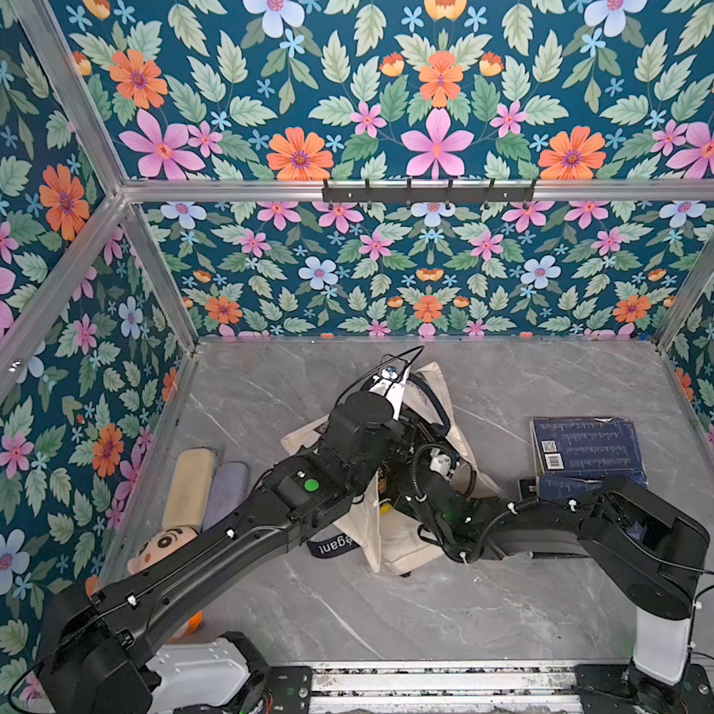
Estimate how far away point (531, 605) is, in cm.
83.5
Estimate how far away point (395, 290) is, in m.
1.156
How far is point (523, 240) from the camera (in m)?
1.059
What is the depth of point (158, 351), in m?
1.137
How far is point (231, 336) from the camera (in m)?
1.259
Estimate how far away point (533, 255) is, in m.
1.083
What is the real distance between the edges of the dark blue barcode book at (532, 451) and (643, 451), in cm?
21.9
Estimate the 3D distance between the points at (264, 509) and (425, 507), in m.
0.263
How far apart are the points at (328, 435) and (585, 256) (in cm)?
80.2
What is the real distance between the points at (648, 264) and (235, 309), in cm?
95.9
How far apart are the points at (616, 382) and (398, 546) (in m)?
0.637
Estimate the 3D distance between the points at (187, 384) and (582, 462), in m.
0.895
